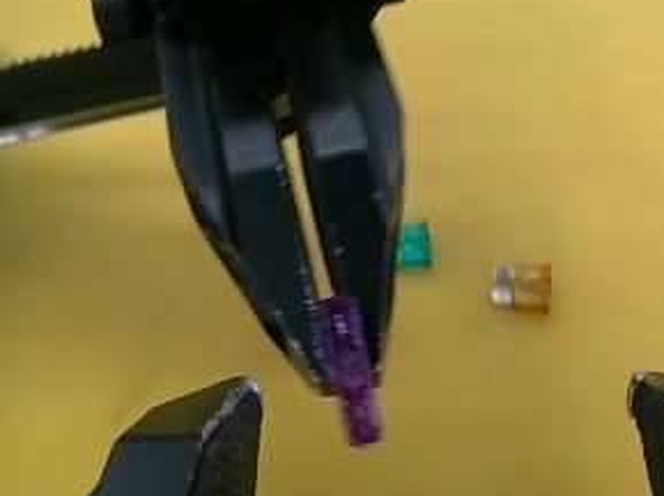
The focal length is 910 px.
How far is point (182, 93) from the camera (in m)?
0.14
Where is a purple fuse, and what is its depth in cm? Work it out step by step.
Pixel: (350, 361)
Opposite edges: (335, 296), (367, 444)
Span in pixels = sqrt((367 - 335)**2 + (444 - 296)**2) = 151 px
Actual span ~ 2.0 cm
Depth = focal length * actual span / span in pixels = 910 * 2.0 / 151 = 12.1 cm
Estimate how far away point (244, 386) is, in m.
0.12
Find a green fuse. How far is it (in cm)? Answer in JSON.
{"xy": [417, 251], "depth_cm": 28.9}
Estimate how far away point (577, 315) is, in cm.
28.3
